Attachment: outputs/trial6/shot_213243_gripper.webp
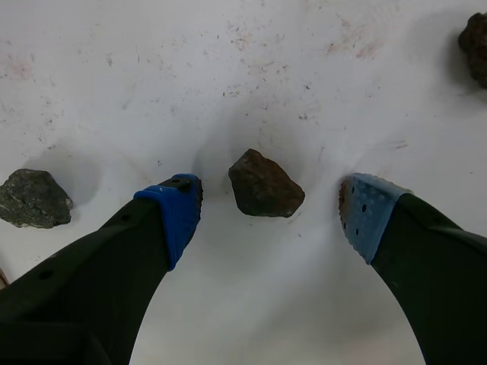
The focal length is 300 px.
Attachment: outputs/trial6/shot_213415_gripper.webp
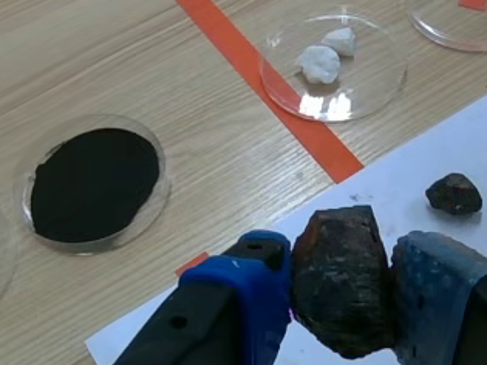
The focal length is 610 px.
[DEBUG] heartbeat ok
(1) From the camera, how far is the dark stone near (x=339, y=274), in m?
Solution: roughly 0.139 m
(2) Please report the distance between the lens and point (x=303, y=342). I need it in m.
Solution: roughly 0.293 m
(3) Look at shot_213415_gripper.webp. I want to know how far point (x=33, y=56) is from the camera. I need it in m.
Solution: roughly 0.435 m
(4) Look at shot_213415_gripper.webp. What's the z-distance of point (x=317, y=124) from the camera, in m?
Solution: roughly 0.372 m
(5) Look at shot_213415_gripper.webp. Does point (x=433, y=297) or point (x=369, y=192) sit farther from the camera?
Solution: point (x=369, y=192)
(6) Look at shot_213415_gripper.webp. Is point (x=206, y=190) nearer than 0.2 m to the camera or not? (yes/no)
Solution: no
